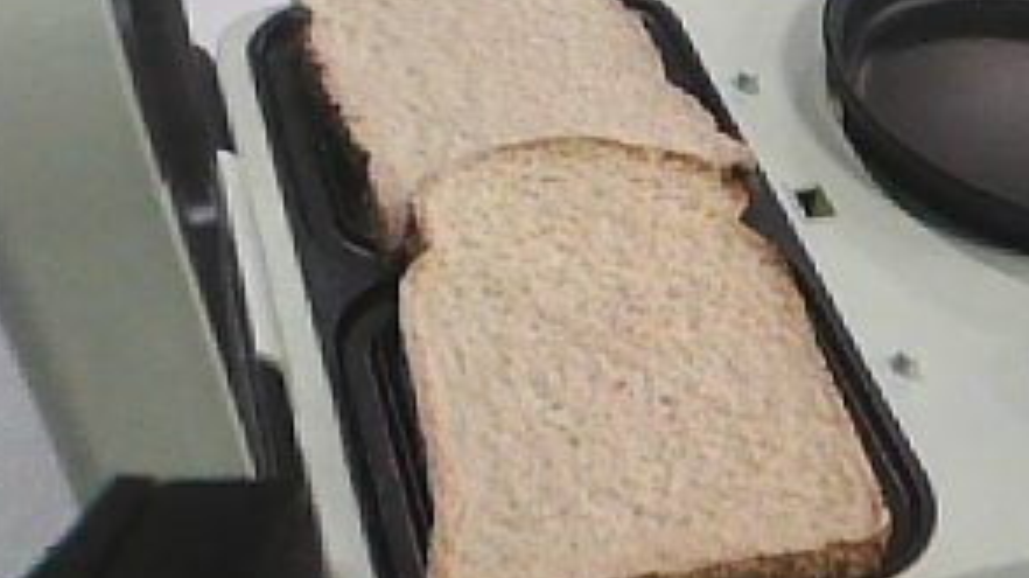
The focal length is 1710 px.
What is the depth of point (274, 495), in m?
0.105
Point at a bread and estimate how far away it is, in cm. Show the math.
Pixel: (631, 411)
Endpoints: (419, 401), (818, 348)
Size in the image = √((818 − 419)² + (401 − 348)²) = 403 px
Physical size ≈ 10.1 cm
Depth = focal length × physical size ÷ size in the image = 1710 × 10.1 ÷ 403 = 42.9 cm
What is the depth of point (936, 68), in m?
0.571
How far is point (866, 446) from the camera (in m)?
0.439
